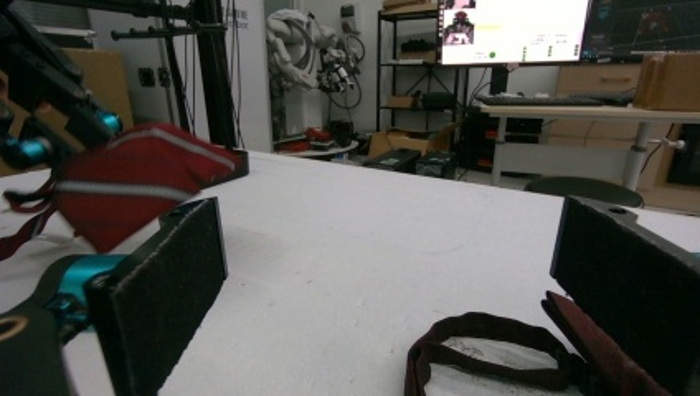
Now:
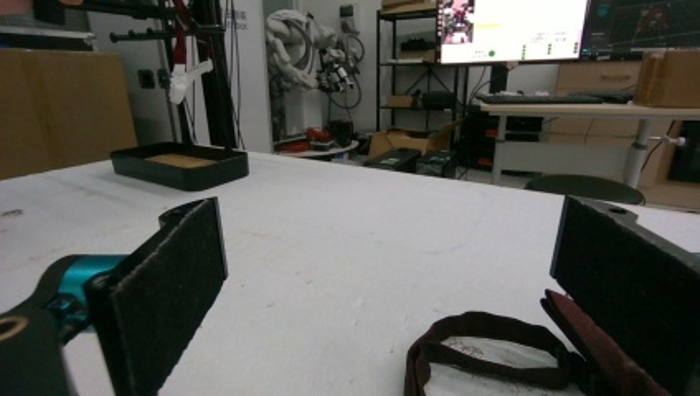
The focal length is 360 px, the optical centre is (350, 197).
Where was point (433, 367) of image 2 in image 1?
[433, 367]
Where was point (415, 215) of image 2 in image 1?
[415, 215]
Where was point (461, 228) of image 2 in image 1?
[461, 229]
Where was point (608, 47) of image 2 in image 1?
[608, 49]
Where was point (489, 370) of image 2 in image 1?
[489, 371]
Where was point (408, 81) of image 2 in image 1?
[408, 82]
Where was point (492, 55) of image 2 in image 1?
[493, 56]
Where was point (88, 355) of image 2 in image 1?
[88, 355]
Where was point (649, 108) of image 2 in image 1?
[649, 111]
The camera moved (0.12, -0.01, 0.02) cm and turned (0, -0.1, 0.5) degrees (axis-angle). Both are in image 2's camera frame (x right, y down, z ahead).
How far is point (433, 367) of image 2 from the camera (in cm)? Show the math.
Match in image 1: (433, 367)
Lens distortion: small
Without the rotation = (433, 367) rotated by (0, 0.1, -0.5) degrees = (435, 366)
Shift in x = 435 - 433 = 2 px, too small to triangulate
Depth by eye ≈ 17.0 cm
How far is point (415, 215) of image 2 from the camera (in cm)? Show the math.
Match in image 1: (415, 215)
Lens distortion: small
Without the rotation = (415, 215) rotated by (0, 0.1, -0.5) degrees = (416, 214)
Shift in x = 416 - 415 = 1 px, too small to triangulate
Depth by eye ≈ 35.0 cm
